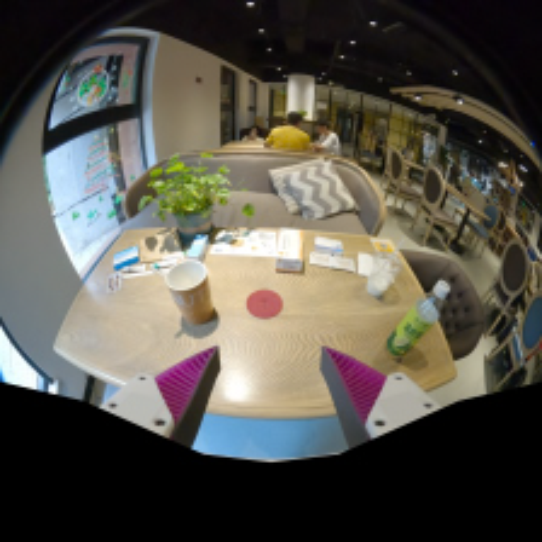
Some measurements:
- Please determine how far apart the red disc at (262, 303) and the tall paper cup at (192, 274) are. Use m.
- 0.184 metres
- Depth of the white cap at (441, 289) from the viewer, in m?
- 0.274 metres
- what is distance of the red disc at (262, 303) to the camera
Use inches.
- 20.4 inches
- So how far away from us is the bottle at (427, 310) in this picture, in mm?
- 301 millimetres
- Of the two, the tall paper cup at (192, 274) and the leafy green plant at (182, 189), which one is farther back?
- the leafy green plant
